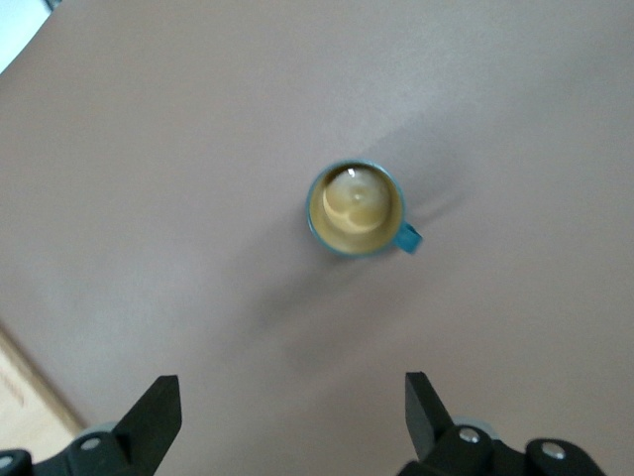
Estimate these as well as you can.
> depth from camera for the cup located at <355, 208>
(Unit: cm) Format: JSON
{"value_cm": 42.1}
> What depth would a depth sensor at the camera report for the spot at pixel <288, 417>? (Unit: cm) Format: JSON
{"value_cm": 47.5}
> What is the depth value of the spot at pixel <439, 165>? (Unit: cm) Format: JSON
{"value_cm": 40.2}
> Is the spot at pixel <321, 113> further back in the scene than the spot at pixel <30, 446>? Format: JSON
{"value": false}
> the depth at the spot at pixel <259, 357>? (Unit: cm) Format: JSON
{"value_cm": 46.5}
